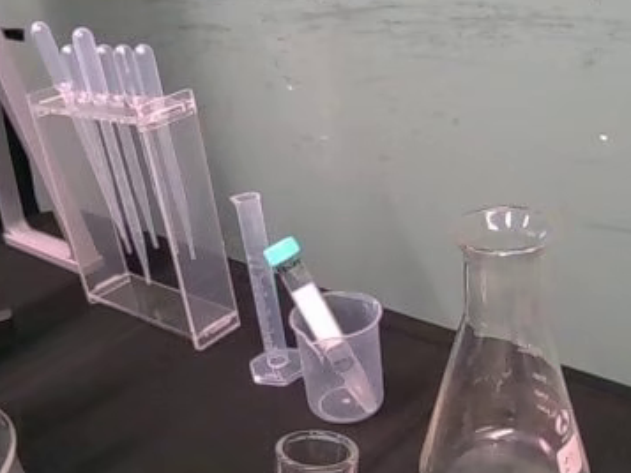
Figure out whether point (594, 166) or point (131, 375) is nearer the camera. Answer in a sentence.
Checking point (131, 375) against point (594, 166), the one with less depth is point (131, 375).
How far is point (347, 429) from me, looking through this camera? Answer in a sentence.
Along the camera's viewing axis, point (347, 429) is 42.6cm out.
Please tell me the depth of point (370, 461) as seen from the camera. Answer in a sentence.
Looking through the camera, point (370, 461) is about 39.7cm away.
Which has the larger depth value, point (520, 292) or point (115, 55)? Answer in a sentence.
Of point (520, 292) and point (115, 55), the one with the larger depth is point (115, 55).
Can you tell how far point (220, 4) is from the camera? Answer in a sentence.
Looking through the camera, point (220, 4) is about 94.6cm away.
